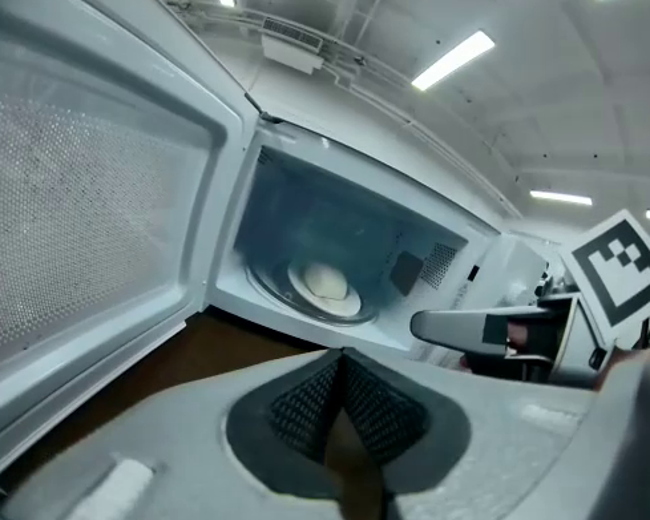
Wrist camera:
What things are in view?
An open microwave with a pale round item on a white plate inside, gripper jaws, a square black-and-white marker and ceiling lights.
Give the 3D distance separating the surface at [186, 271] and the point at [326, 285]. Measure in millimetres.
188 millimeters
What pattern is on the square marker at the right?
Black and white blocks
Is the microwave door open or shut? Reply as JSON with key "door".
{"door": "open"}
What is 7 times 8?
56
In this picture, how far from the camera is the point at [326, 285] (millimetres)?
305 millimeters
